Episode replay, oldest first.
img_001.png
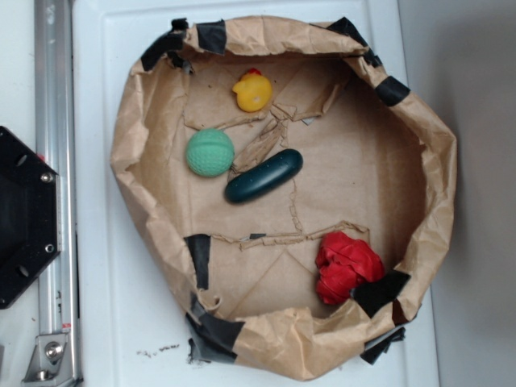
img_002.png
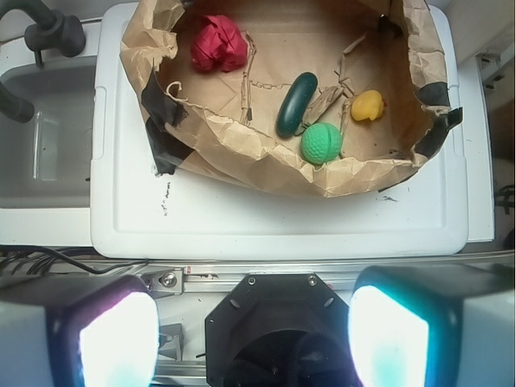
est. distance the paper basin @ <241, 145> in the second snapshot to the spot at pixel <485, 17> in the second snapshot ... 29 cm
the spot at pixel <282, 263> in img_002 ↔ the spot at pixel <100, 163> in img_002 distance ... 23 cm
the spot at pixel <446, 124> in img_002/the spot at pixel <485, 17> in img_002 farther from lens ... the spot at pixel <485, 17> in img_002
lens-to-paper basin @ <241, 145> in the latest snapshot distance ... 18 cm
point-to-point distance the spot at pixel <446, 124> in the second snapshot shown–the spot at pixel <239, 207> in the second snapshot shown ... 19 cm
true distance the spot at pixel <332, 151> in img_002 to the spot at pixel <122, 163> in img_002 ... 22 cm
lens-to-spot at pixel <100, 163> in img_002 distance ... 29 cm
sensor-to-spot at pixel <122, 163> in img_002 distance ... 29 cm
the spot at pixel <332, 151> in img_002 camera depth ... 26 cm
